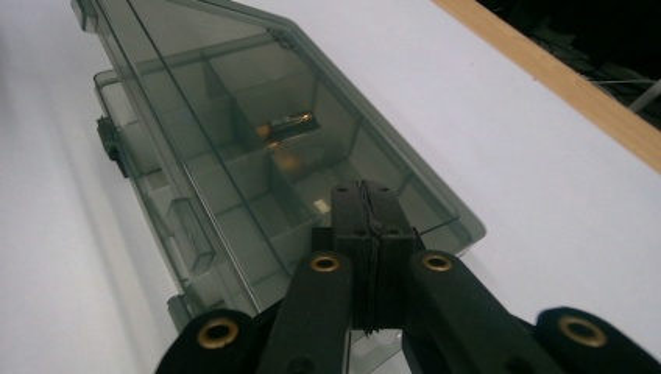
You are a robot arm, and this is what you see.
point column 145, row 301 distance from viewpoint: 173 mm.
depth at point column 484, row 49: 350 mm.
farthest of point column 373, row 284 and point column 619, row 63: Point column 619, row 63.
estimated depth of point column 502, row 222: 233 mm.
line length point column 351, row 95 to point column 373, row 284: 159 mm.
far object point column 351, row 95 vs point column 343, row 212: Point column 351, row 95.
